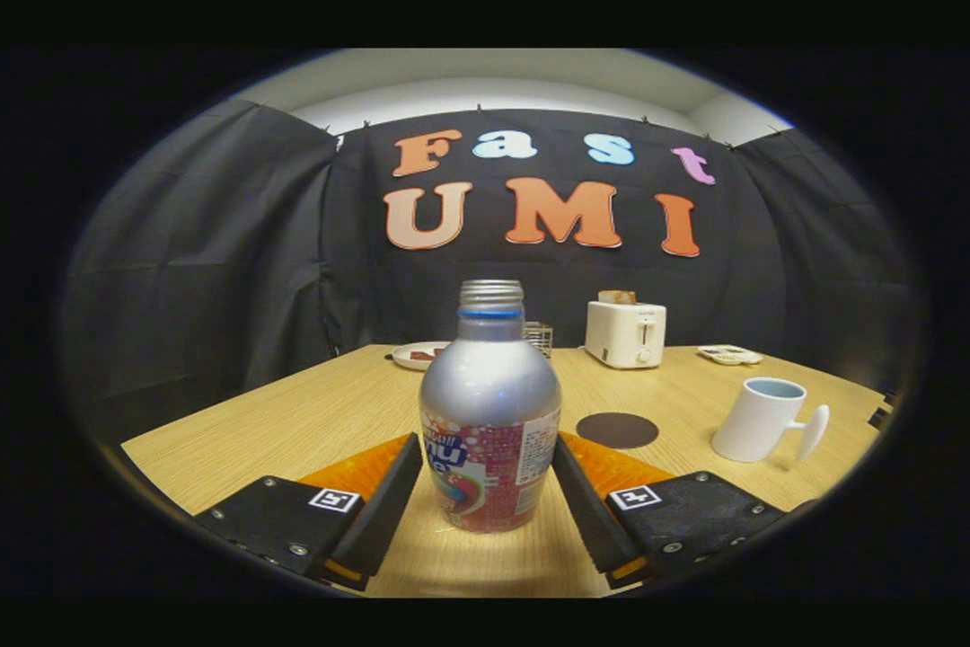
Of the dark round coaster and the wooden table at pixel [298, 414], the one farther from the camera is the wooden table.
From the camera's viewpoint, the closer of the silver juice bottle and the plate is the silver juice bottle.
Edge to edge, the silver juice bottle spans 6.3 cm.
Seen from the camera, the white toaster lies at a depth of 50.0 cm.
